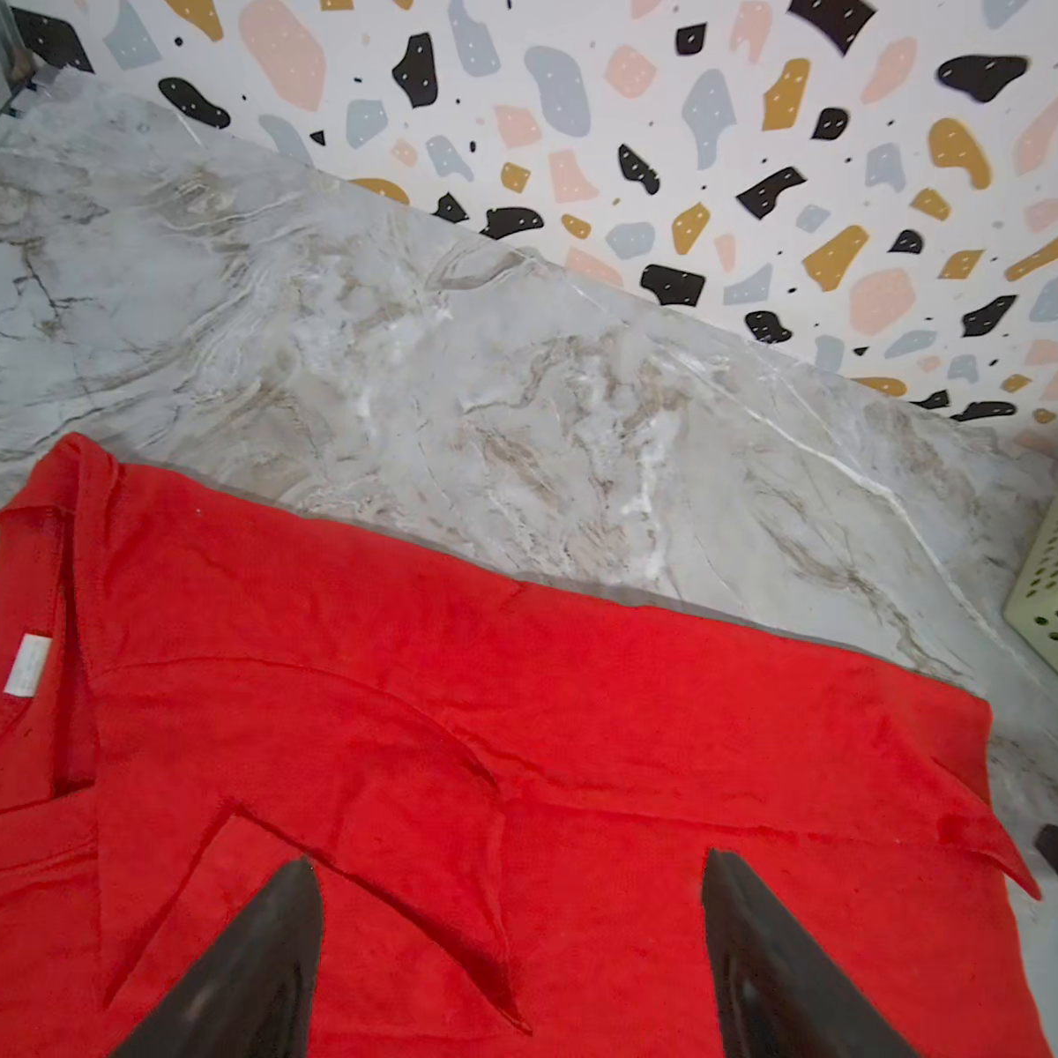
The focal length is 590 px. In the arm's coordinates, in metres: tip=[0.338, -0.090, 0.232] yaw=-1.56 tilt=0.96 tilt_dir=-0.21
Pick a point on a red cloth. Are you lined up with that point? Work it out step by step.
Red cloth: at (504, 747)
Where the gripper would land if lowered vertically: (373, 881)
Error right in the image ≈ 0.065 m
Error up in the image ≈ 0.060 m
Image right, in the arm's axes = (cos(yaw), sin(yaw)) = (cos(-1.56), sin(-1.56)) = (0.011, -1.000)
Image up, in the arm's axes = (-sin(yaw), cos(yaw)) = (1.000, 0.011)
Move = error right · image right + error up · image up = 0.065 · (0.011, -1.000) + 0.060 · (1.000, 0.011) = (0.061, -0.064) m
New position = tip + move = (0.338, -0.090) + (0.061, -0.064) = (0.399, -0.154) m
Length of the move = √(0.061² + (-0.064)²) = 0.088 m
Lined up (within 0.02 m)? 0.088 ≥ 0.02, so no
